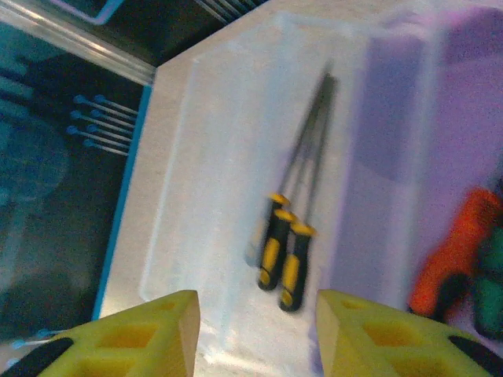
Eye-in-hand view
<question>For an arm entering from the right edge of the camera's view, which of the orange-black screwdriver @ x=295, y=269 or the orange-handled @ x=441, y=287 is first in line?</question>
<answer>The orange-handled.</answer>
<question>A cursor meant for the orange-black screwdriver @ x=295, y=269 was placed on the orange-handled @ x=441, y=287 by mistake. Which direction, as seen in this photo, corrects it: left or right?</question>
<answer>Left.</answer>
